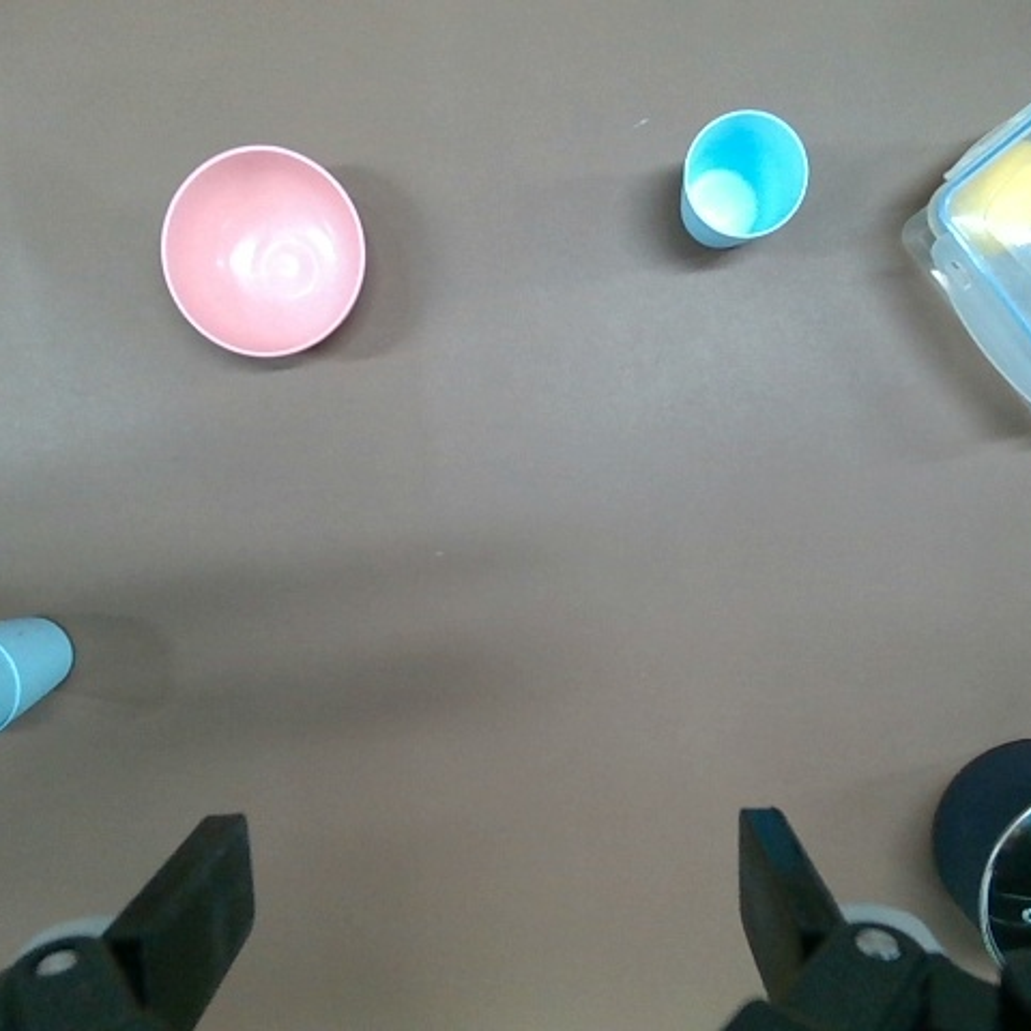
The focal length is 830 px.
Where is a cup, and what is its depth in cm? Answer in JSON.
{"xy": [746, 172], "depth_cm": 57.1}
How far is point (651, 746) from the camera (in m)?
0.632
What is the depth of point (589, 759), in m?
0.634
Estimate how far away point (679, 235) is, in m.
0.589
